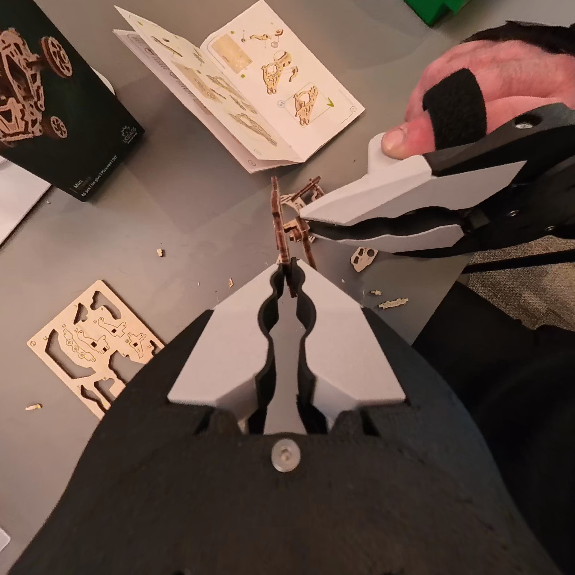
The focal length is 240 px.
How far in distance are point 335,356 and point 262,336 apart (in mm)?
25

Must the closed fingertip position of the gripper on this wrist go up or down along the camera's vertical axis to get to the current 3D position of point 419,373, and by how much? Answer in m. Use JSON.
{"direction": "down", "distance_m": 0.040}

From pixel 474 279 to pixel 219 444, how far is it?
48.06 inches

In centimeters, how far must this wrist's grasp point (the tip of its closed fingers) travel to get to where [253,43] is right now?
26.5

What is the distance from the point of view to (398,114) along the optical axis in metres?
0.26

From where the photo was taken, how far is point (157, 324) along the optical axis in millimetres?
242

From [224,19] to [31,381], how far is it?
418 millimetres

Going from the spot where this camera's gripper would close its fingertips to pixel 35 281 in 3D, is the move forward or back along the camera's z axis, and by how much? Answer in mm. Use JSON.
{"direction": "forward", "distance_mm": 85}

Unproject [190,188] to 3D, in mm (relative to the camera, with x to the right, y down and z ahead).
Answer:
(-100, -102, 249)

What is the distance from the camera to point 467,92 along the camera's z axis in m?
0.11

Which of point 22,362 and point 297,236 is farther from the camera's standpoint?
point 22,362

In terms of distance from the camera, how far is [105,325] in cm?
23.6

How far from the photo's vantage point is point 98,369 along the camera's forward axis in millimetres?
234

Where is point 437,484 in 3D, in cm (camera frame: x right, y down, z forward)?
(2.8, 3.7, 4.5)

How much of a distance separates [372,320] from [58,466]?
12.97 inches

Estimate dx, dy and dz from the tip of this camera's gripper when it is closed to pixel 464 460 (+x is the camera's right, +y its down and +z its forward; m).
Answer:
(0.038, 0.053, -0.100)

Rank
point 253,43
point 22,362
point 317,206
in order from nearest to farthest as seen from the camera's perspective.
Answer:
point 317,206, point 22,362, point 253,43

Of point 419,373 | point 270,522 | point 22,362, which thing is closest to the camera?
point 270,522

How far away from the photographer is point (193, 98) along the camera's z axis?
19.8cm

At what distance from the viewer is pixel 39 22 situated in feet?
0.50

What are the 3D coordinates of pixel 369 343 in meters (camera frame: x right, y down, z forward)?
(0.027, 0.019, 0.080)

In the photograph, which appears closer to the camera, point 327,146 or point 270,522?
point 270,522

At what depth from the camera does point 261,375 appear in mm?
69

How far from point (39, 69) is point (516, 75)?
28.7cm

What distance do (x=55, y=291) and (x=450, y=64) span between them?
36.2 cm

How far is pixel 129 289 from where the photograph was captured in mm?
242

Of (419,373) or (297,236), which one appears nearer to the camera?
(419,373)
